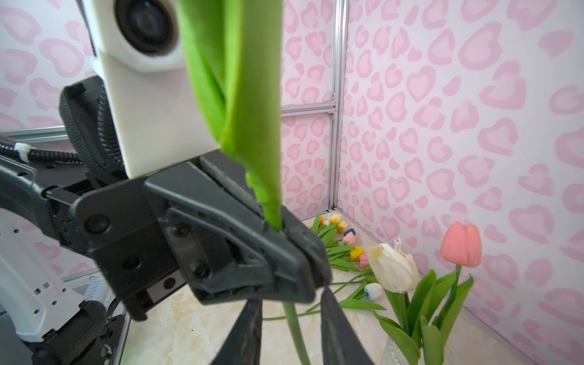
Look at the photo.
Measured from the camera, the closer of the pink tulip at pixel x=461, y=245 and point x=293, y=88 is the pink tulip at pixel x=461, y=245.
The depth of point x=387, y=249 is 19.4 centimetres.
The distance between the lens and point x=364, y=19 is 60.7 centimetres.
The camera depth at point x=390, y=15 is 53.8 centimetres.
In the comparison between point x=78, y=51 and point x=377, y=182, the closer to the camera is point x=78, y=51.
A straight line from the pink tulip at pixel x=461, y=245 to point x=390, y=15 would be 57.6 centimetres long.
Point x=330, y=231 appears at a camera distance of 68.3 centimetres.
